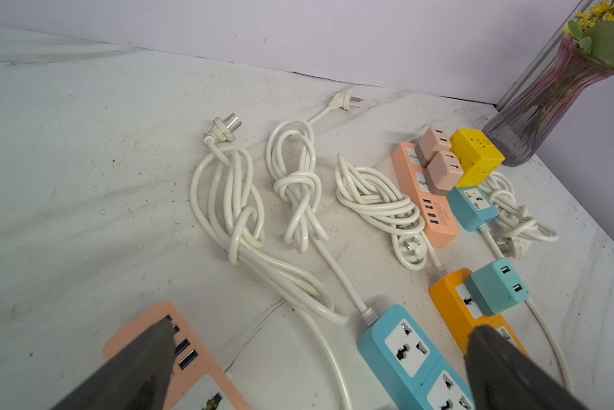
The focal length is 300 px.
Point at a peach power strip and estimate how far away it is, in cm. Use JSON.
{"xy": [441, 225], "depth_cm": 39.1}
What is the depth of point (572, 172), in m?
0.664
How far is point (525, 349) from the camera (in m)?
0.338
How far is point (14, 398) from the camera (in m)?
0.195
